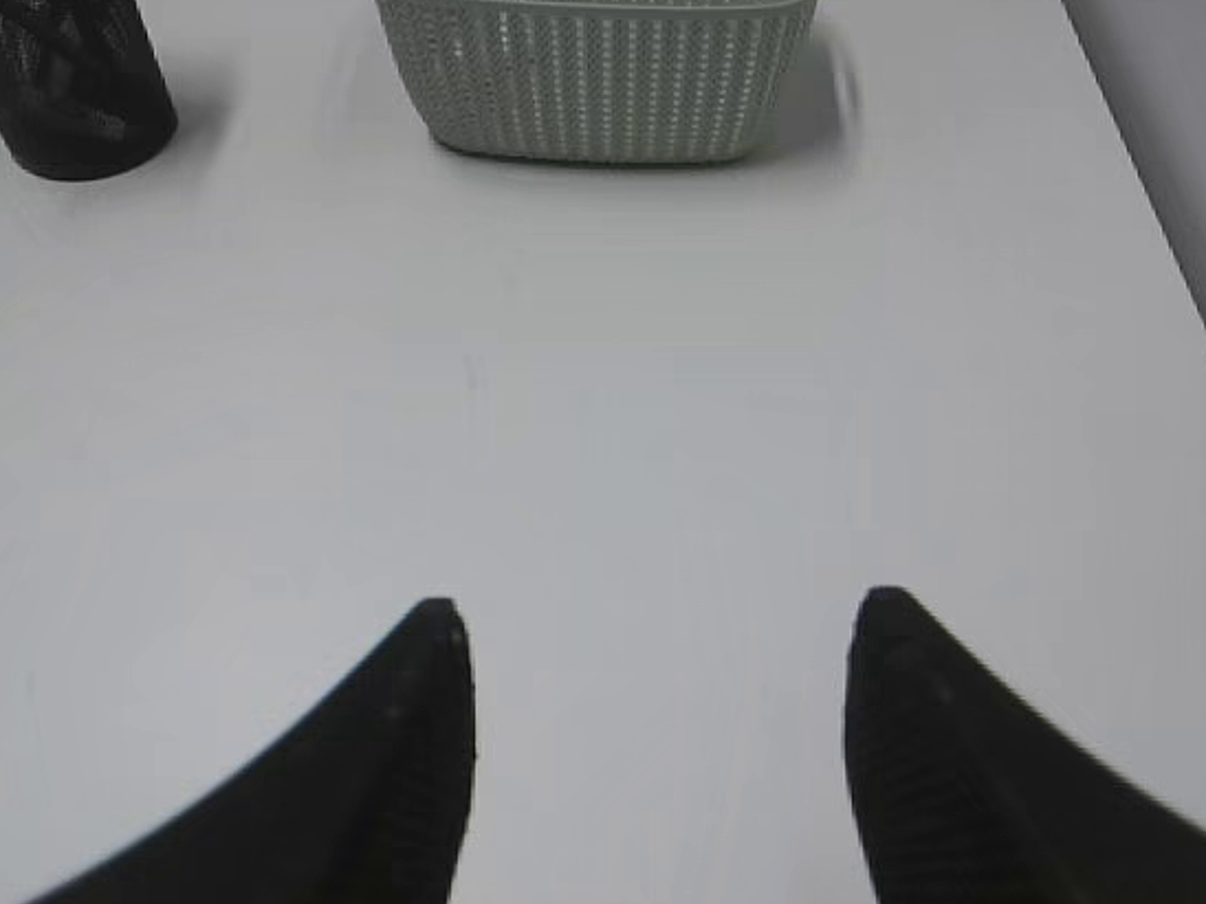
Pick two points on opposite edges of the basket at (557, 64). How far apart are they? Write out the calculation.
True size ≈ 16.9 cm
Opposite edges: (399, 64), (786, 64)
Size in pixels = 786 - 399 = 387 px
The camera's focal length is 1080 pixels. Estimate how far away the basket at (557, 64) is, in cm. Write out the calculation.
Depth = focal length * true size / size in pixels = 1080 * 16.9 / 387 = 47.2 cm
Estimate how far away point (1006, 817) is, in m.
0.077
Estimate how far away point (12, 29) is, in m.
0.439
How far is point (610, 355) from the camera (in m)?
0.440
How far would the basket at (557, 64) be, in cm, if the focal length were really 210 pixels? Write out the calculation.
Depth = focal length * true size / size in pixels = 210 * 16.9 / 387 = 9.2 cm
